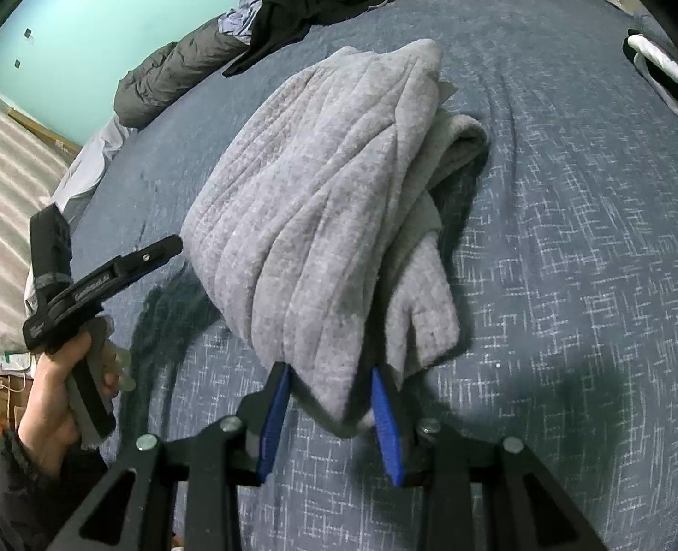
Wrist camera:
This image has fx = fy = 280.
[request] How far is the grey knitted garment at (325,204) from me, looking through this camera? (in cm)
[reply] 11.8 cm
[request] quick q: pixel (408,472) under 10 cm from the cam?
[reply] yes
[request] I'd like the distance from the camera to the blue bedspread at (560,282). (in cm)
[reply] 11.7 cm
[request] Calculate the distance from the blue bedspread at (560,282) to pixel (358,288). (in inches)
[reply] 4.3 in
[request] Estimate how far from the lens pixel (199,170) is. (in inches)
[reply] 14.6 in
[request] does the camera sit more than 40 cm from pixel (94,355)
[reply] no
